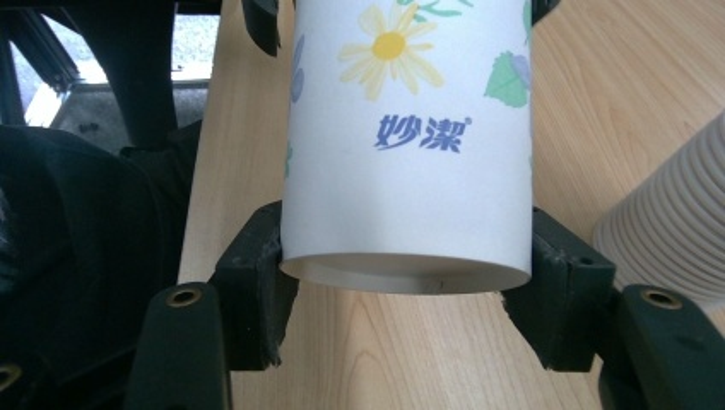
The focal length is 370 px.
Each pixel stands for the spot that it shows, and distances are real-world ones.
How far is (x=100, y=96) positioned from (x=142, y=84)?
1.032 m

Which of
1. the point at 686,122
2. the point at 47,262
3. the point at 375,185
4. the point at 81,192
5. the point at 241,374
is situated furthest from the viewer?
the point at 686,122

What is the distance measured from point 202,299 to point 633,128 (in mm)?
348

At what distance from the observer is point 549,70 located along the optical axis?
1.106ft

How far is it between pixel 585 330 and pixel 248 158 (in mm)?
233

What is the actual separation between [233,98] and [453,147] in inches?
10.80

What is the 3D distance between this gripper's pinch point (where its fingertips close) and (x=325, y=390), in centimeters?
11.1

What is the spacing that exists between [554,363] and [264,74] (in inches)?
12.00

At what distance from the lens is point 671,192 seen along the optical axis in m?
0.178

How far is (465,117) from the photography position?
61mm

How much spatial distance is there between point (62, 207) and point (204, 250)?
129mm

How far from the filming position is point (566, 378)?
0.188 m

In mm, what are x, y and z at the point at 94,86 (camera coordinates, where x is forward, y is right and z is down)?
(1258, -911, -404)

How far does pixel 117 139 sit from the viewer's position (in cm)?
113.3

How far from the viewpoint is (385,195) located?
0.060m

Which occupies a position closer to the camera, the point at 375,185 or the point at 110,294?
the point at 375,185

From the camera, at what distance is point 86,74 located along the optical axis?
1.276m

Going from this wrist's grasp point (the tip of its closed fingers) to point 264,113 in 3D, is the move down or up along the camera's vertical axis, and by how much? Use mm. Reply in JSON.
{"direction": "up", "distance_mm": 77}

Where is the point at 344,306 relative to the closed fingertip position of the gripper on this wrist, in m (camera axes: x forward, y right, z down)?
(0.092, -0.018, 0.050)

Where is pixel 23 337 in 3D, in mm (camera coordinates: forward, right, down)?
(219, -201, 79)

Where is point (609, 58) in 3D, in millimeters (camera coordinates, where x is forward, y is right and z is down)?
(352, 236, -139)

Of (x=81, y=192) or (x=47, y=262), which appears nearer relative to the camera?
(x=47, y=262)

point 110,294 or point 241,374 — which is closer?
point 241,374

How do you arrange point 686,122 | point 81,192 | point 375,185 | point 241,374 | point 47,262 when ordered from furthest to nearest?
point 686,122, point 81,192, point 47,262, point 241,374, point 375,185

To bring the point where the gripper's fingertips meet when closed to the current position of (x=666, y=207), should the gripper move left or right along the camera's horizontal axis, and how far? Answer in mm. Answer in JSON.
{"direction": "right", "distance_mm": 140}

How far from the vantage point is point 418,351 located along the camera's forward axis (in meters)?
0.192

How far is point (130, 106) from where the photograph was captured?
464 mm
